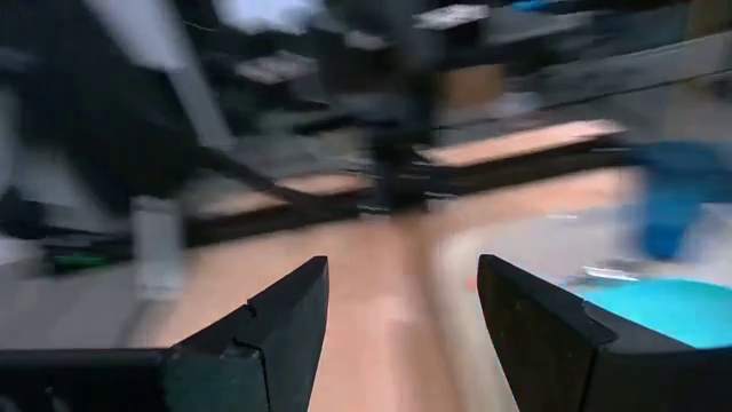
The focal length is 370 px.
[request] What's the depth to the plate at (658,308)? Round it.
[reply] Its depth is about 0.34 metres.
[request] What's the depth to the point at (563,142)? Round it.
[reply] Its depth is about 0.65 metres.
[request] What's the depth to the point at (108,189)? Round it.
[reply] Its depth is about 0.55 metres.
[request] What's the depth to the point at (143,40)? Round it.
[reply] Its depth is about 0.46 metres.
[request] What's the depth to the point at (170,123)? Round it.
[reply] Its depth is about 0.50 metres.
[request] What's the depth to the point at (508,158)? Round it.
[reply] Its depth is about 0.63 metres.
